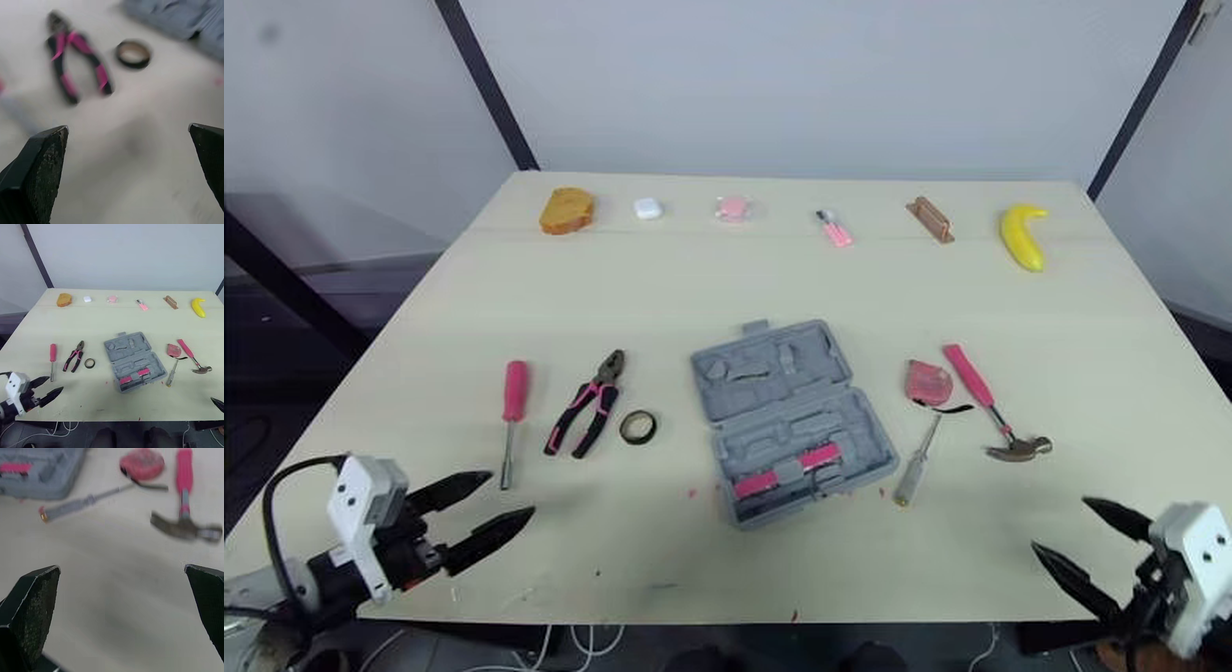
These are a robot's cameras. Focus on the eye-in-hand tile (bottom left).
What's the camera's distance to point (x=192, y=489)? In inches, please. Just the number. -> 9.4
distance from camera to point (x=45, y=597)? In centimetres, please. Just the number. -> 7.7
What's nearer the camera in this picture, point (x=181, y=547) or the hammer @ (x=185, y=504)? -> point (x=181, y=547)
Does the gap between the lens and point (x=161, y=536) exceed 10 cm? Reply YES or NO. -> YES
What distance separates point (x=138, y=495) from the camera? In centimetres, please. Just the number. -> 23.8
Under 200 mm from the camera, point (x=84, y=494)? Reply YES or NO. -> NO
